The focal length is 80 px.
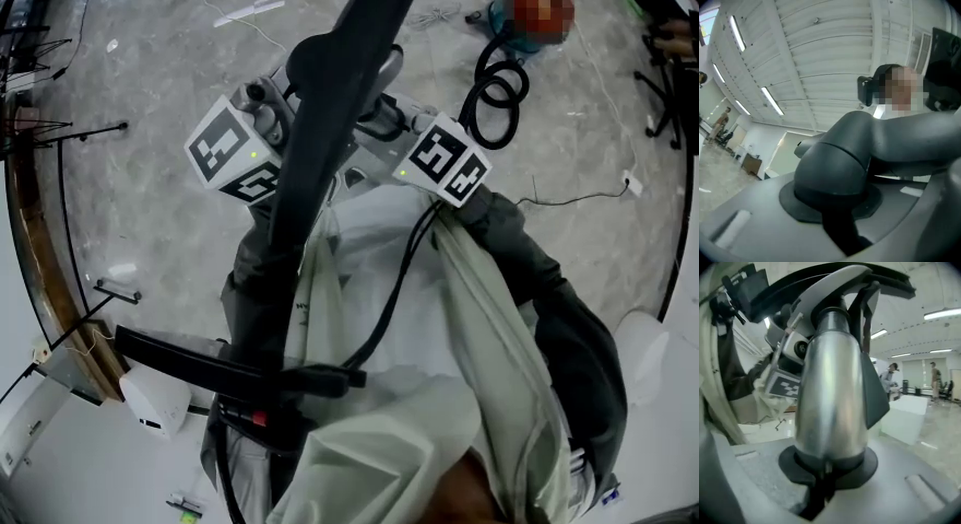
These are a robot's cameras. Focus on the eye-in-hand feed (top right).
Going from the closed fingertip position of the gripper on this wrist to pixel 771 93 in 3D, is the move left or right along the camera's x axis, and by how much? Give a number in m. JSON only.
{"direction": "left", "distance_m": 2.017}

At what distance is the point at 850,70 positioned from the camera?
1.26 metres

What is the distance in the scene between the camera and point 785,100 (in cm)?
228.4

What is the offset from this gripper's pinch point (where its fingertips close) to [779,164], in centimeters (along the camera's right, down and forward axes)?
(-202.4, 131.1, 252.8)

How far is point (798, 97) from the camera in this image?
211.5cm

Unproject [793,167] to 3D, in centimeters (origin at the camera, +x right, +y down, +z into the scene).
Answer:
(-136.7, 138.5, 258.6)

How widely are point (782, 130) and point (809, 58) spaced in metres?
3.42

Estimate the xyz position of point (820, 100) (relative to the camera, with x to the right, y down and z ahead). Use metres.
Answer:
(-0.263, -0.855, 2.067)

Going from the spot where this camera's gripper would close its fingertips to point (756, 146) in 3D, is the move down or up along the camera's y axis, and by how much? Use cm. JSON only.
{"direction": "down", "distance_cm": 79.3}

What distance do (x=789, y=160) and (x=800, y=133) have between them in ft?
4.21

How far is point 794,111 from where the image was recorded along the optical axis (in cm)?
269.7

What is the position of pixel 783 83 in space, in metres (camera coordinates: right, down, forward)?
(-1.306, -1.344, 1.750)

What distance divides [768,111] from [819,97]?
2859 mm

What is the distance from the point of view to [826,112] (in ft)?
7.93

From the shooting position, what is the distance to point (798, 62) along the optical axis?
127.2cm

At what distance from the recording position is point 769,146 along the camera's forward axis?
9.950 feet

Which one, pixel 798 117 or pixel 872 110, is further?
pixel 798 117

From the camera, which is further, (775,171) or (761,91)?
(775,171)

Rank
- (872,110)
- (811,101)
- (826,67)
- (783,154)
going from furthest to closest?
(783,154)
(811,101)
(872,110)
(826,67)

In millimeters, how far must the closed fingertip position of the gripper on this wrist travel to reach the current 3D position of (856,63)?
1721

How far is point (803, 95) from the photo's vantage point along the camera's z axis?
196.3cm

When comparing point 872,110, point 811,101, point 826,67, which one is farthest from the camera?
point 811,101

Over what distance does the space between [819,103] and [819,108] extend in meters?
0.18

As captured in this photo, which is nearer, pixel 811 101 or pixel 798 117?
pixel 811 101

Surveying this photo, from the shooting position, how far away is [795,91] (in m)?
1.94

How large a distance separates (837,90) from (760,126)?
16.543 ft

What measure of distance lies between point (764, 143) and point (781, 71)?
3.38 m
